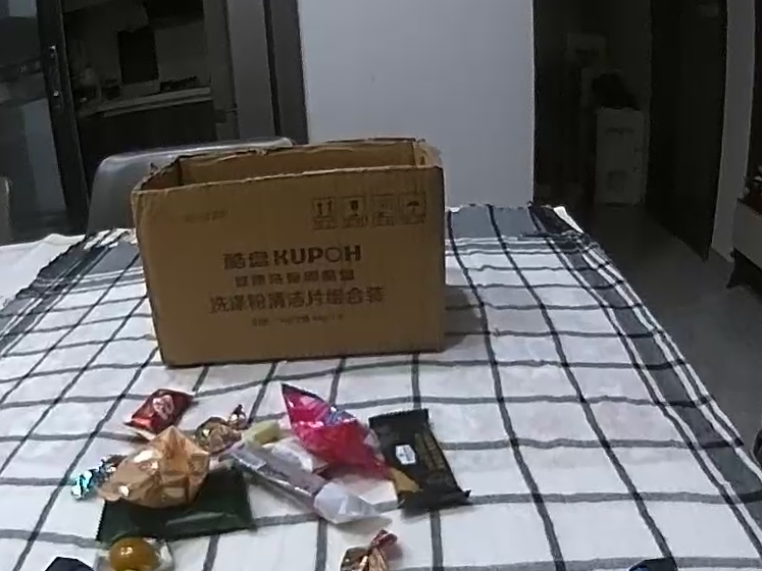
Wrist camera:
Suppose the lens faces south horizontally: is the round yellow sweet more to the east or west of the image centre? -> east
Would panning the wrist camera slightly right bring the round yellow sweet nearer the image centre? -> no
Suppose the lens faces north horizontally: is the gold pastry pack more to the west or east of the image centre? -> west
Which half, top or bottom, does the gold pastry pack occupy after the frame is given a three-quarter turn anticlockwise? -> top
